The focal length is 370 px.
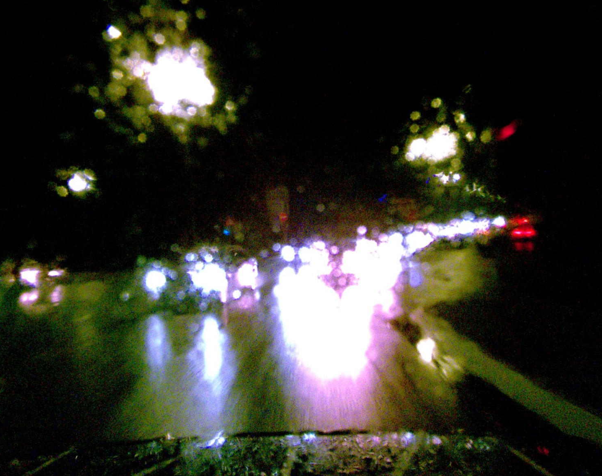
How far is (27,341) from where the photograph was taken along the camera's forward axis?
6828 mm

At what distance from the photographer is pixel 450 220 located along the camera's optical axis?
36.9m

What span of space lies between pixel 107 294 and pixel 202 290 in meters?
6.84

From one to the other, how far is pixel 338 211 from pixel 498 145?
209 ft

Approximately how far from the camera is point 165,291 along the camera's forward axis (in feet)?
29.3

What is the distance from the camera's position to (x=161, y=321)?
28.2 ft

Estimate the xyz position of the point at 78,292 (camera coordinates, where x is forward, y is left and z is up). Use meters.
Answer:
(15.31, 9.17, -2.25)

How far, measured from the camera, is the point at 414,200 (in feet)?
89.8

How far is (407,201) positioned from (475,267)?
38.6ft

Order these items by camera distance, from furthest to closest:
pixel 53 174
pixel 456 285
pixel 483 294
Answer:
pixel 53 174 → pixel 456 285 → pixel 483 294

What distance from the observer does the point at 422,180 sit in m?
27.0

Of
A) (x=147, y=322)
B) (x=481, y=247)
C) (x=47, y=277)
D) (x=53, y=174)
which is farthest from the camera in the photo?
(x=53, y=174)

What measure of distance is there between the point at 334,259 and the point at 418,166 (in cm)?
1569

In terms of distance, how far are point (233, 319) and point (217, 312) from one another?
1011 millimetres

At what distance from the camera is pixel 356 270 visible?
14.4 m

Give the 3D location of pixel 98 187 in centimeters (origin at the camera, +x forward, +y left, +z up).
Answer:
(4853, 2632, 662)

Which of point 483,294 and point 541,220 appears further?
point 541,220

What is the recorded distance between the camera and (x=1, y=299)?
1446 centimetres

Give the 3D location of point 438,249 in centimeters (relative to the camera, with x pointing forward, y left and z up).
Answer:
(3001, -1118, -91)

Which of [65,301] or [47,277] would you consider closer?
[65,301]

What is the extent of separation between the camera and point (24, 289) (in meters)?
18.4

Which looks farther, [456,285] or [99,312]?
[456,285]

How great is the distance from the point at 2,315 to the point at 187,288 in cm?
582
